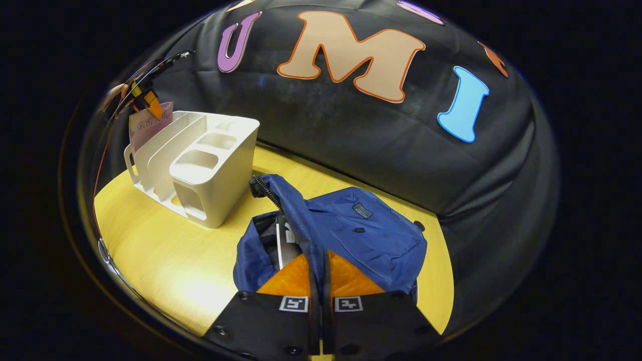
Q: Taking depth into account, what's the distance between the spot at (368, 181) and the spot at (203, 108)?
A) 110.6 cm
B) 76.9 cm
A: B
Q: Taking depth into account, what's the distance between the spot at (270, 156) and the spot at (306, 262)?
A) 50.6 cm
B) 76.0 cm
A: A
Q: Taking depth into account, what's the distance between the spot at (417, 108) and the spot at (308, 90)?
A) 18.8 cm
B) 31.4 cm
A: B
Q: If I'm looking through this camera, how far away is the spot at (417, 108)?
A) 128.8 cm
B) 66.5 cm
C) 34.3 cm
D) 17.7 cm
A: C
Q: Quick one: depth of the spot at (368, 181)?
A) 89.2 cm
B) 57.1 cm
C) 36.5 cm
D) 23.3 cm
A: B
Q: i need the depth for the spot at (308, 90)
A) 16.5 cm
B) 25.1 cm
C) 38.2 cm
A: C
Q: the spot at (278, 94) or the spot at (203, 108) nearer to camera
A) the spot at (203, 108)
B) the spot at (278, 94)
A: B
